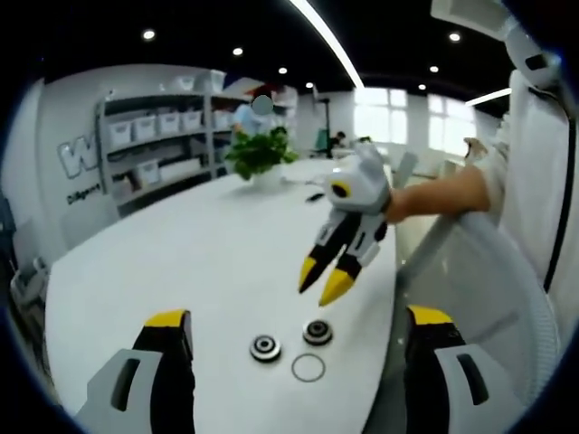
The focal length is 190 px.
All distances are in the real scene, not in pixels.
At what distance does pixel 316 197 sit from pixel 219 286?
1.814ft

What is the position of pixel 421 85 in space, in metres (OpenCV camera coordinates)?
(3.266, -3.533, 3.201)

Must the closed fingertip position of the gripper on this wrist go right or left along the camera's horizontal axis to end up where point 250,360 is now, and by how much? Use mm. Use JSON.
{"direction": "left", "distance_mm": 65}

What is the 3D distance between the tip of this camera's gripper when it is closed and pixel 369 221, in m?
0.155

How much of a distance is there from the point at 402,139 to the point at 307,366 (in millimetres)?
5485

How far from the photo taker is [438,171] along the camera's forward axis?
4.048 metres

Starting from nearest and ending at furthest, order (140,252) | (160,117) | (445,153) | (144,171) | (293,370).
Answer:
(293,370) < (140,252) < (160,117) < (144,171) < (445,153)

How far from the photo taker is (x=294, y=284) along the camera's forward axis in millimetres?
359

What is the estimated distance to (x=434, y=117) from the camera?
353.1 centimetres

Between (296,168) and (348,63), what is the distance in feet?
10.056

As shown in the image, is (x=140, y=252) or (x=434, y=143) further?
(x=434, y=143)

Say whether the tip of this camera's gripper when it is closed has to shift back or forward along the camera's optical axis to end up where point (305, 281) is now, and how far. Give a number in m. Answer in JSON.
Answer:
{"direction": "forward", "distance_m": 0.127}

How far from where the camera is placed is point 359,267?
0.212 metres

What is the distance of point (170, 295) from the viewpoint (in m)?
0.318

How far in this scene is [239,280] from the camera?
371 millimetres

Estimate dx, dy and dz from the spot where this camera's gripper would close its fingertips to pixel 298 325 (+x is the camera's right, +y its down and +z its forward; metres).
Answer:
(0.002, 0.103, 0.156)

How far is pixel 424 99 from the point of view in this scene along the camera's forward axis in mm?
3460

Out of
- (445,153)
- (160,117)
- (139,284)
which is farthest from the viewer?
(445,153)

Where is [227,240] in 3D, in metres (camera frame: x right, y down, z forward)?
(-0.190, 0.051, 0.524)

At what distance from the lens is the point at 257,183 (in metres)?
0.942

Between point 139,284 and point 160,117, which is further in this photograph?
point 160,117

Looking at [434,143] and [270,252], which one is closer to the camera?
[270,252]

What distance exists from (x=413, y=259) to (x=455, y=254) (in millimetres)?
111

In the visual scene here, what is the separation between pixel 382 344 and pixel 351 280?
13.1 centimetres

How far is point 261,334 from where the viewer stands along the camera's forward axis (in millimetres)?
234

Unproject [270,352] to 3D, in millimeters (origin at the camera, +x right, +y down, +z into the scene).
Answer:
(-31, 171, 211)

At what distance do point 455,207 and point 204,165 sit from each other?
3.137m
